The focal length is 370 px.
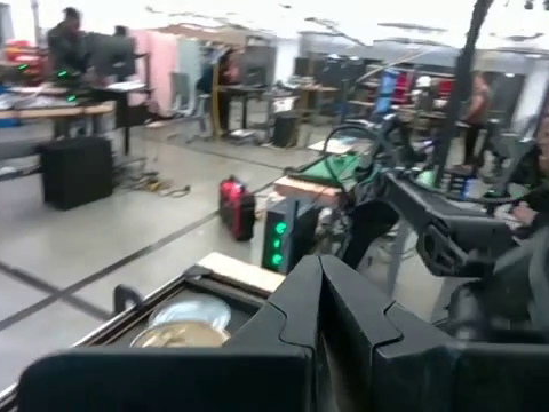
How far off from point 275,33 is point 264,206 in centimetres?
296.3

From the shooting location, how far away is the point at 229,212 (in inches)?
128.22

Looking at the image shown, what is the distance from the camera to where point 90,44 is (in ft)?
12.207

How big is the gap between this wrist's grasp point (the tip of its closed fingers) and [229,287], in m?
0.870

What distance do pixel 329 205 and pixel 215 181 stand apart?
279.6 cm

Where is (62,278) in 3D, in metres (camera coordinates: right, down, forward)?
(-1.383, 0.475, 2.452)

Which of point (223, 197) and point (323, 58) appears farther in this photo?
point (323, 58)

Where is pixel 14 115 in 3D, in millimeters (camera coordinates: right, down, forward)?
(-2034, -712, 2955)

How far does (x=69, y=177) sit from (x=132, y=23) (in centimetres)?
236.3

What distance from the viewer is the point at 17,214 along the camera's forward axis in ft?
10.691

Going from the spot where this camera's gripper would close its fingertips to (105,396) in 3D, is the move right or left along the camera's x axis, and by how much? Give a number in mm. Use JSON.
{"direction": "left", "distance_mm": 30}

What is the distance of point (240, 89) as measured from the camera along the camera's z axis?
17.609 ft

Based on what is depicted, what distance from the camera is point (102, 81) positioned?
3944mm

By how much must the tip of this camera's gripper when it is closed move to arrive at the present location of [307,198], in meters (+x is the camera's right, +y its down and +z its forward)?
(0.155, -0.058, 1.794)

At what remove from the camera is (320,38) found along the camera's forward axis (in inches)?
196.36

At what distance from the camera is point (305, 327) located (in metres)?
0.064

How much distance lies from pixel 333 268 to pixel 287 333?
3.5cm

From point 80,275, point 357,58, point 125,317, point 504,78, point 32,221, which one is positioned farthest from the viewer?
point 357,58

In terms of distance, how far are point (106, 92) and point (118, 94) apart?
15.6 cm

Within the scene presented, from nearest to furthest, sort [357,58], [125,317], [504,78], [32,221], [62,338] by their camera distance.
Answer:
1. [125,317]
2. [62,338]
3. [32,221]
4. [504,78]
5. [357,58]

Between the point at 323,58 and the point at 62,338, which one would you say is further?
the point at 323,58

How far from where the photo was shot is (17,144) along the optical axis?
340.4 cm

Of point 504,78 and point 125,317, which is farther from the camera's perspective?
point 504,78

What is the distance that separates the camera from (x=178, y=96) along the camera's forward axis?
16.415 feet

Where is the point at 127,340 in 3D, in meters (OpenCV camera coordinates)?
(-0.297, 0.272, 0.755)

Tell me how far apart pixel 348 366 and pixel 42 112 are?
12.055ft

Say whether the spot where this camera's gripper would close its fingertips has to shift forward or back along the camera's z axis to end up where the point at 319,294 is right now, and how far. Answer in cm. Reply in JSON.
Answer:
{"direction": "back", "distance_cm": 2.9}
